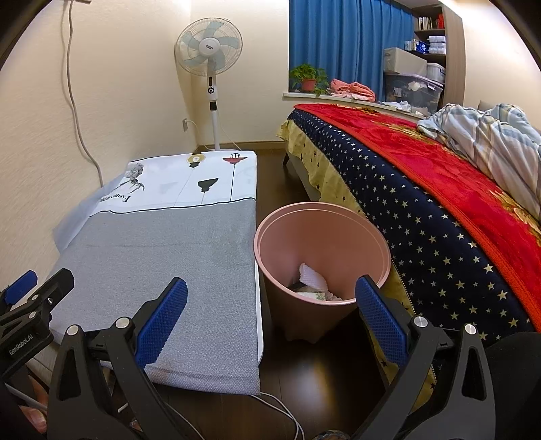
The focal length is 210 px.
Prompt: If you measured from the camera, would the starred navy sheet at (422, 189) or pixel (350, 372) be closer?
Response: starred navy sheet at (422, 189)

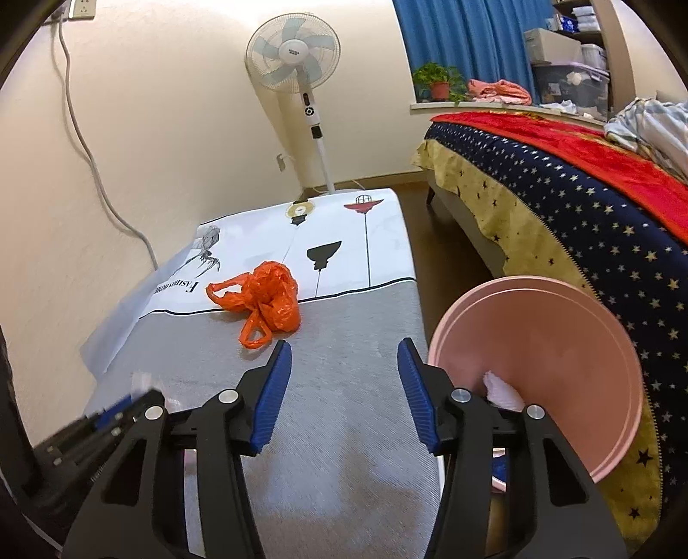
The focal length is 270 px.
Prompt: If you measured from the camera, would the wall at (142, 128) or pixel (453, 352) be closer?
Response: pixel (453, 352)

